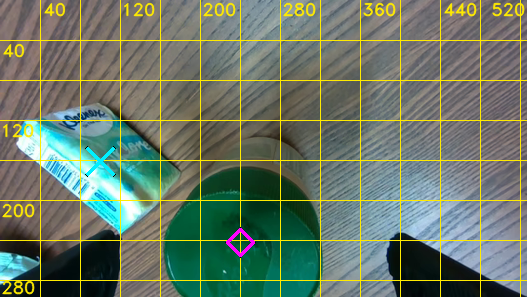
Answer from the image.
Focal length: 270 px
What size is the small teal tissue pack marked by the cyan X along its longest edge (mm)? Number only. 76
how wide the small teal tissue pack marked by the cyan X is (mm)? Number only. 52
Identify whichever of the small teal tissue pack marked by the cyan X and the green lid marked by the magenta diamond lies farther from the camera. small teal tissue pack
